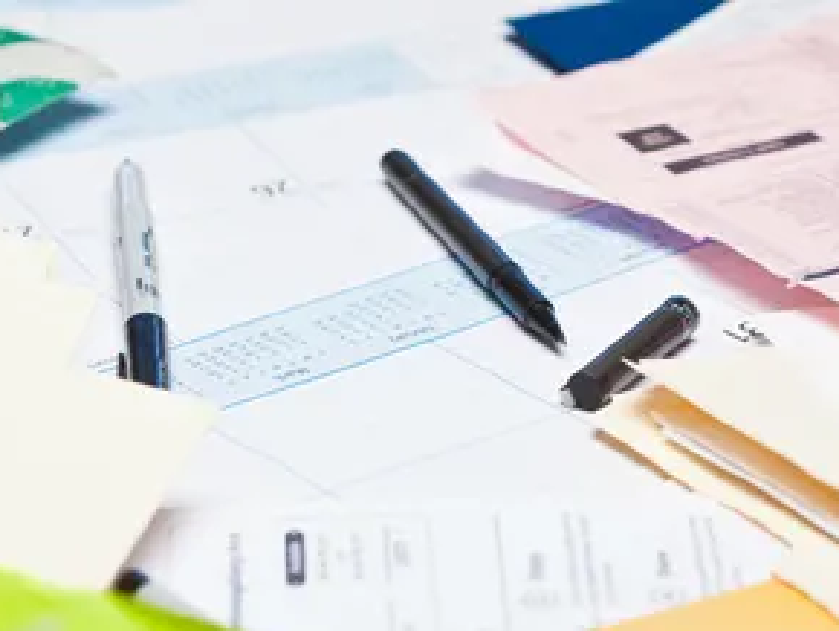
What's the camera-distance offset of the surface at (527, 13) beyond the surface at (299, 609)? Measure in metres. Format: JSON
Answer: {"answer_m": 0.390}
Which would the camera see as farther away: the surface at (293, 117) or the silver pen located at (140, 279)? Format: JSON
Answer: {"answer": "surface at (293, 117)"}
Please tell me the depth of the surface at (189, 238) as seen from the camera. Measure in metres. Format: JSON
Answer: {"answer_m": 0.976}
